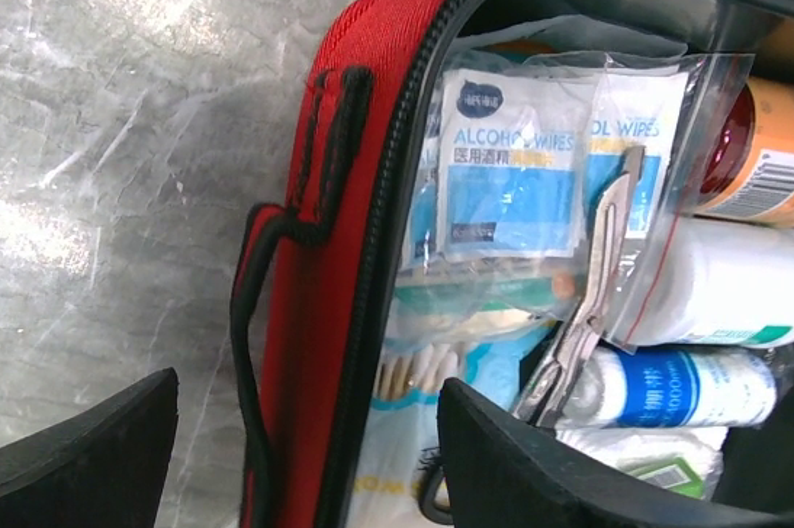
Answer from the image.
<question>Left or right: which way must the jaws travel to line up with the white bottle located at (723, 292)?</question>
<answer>Right</answer>
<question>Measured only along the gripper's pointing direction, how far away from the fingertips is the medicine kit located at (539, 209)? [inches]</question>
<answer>1.8in</answer>
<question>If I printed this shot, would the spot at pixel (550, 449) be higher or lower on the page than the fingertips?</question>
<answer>Lower</answer>
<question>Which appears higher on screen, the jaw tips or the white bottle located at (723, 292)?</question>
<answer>The white bottle located at (723, 292)</answer>
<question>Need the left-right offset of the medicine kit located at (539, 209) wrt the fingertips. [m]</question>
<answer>Right 0.065m</answer>
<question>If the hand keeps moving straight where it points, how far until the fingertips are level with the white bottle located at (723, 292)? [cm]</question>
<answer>4.3cm</answer>
